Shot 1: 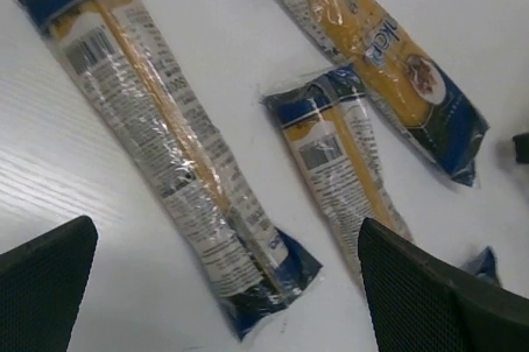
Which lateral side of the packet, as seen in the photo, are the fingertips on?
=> right
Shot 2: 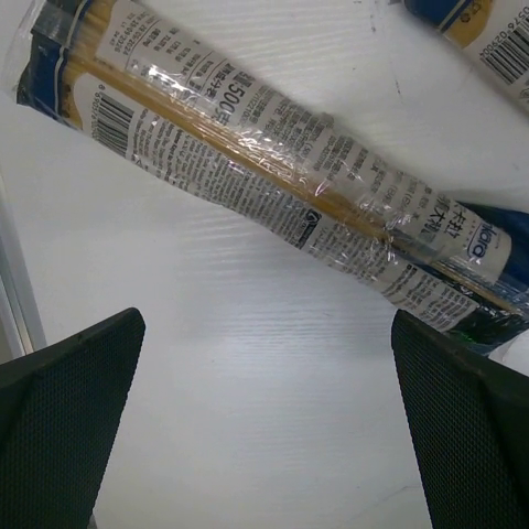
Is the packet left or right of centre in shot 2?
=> left
